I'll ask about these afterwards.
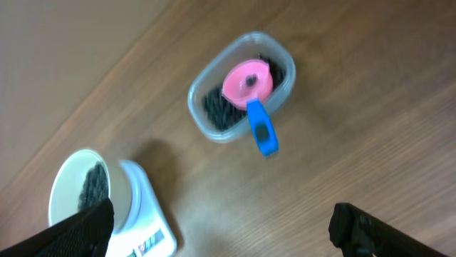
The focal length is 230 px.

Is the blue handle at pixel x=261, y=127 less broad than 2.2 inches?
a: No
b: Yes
b: Yes

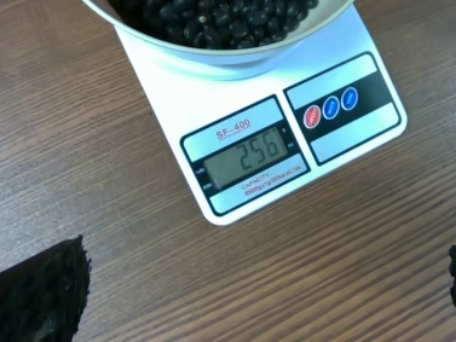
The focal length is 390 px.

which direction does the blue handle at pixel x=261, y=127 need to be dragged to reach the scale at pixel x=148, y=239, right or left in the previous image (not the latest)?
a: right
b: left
b: left

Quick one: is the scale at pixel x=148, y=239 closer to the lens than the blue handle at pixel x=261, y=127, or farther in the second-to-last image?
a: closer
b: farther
b: farther

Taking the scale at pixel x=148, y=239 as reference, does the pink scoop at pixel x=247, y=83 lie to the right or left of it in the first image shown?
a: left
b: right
b: right

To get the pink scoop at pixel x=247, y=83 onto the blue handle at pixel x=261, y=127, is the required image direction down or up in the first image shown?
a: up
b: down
b: down

